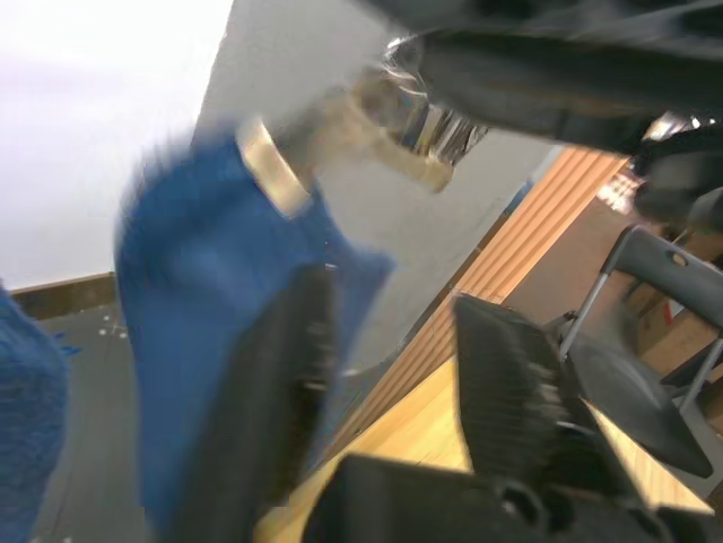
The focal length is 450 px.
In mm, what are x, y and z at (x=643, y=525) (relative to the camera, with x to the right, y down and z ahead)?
(30, 26, 46)

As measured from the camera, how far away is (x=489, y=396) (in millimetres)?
77

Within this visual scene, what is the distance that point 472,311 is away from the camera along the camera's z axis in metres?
0.094

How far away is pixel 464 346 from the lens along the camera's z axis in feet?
0.297

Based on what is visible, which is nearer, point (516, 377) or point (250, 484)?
point (250, 484)

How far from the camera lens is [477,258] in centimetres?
47.8

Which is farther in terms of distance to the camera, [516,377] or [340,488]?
[516,377]

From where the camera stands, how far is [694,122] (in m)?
0.090

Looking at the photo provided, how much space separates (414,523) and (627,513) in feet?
0.075

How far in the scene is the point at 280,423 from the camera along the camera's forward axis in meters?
0.061

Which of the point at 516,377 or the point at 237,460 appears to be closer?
the point at 237,460

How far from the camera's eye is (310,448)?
67 millimetres

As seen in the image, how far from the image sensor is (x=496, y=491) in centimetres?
4.7

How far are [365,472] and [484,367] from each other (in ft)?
0.135

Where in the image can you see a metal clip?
(424, 130)

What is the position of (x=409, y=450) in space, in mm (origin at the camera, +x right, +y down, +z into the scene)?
(41, 145, 362)

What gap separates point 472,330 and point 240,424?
0.051 metres

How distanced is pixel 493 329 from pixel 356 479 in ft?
0.159
